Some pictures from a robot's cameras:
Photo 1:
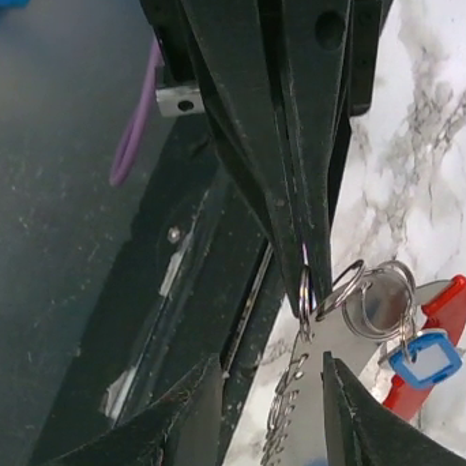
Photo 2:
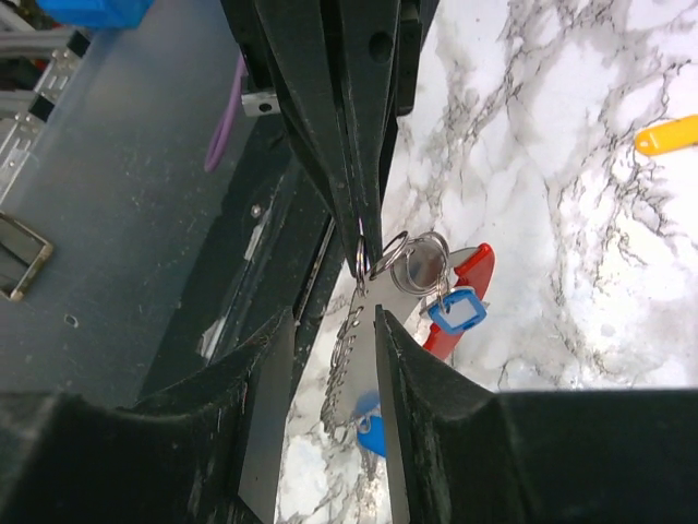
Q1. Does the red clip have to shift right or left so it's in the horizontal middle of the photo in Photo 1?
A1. Left

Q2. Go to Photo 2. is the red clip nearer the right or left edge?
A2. Right

